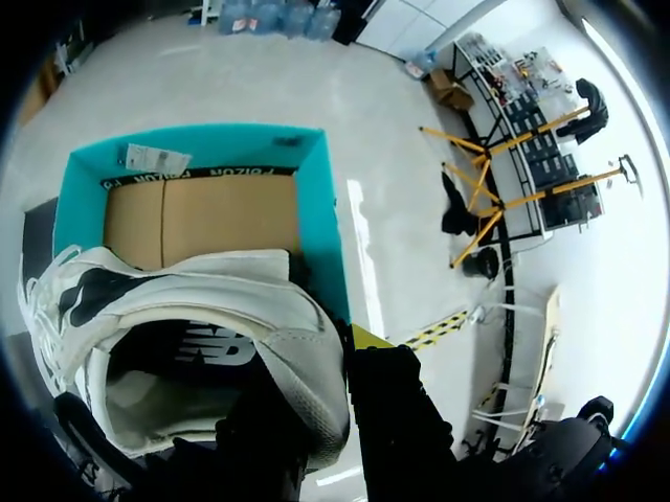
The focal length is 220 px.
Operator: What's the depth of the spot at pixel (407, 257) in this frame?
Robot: 149.1 centimetres
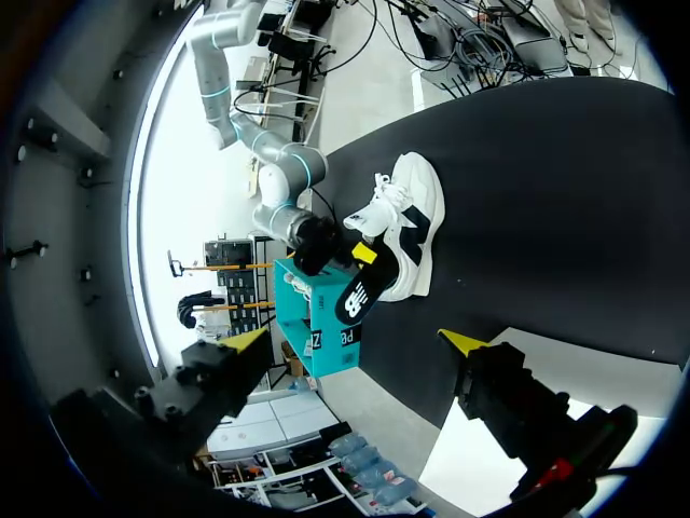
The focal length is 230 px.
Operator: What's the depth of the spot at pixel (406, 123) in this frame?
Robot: 45.0 centimetres
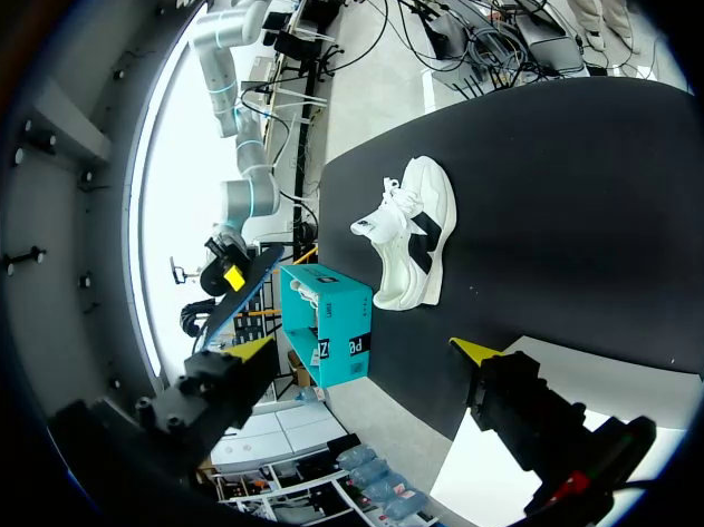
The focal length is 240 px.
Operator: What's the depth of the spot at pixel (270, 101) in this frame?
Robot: 236.3 centimetres
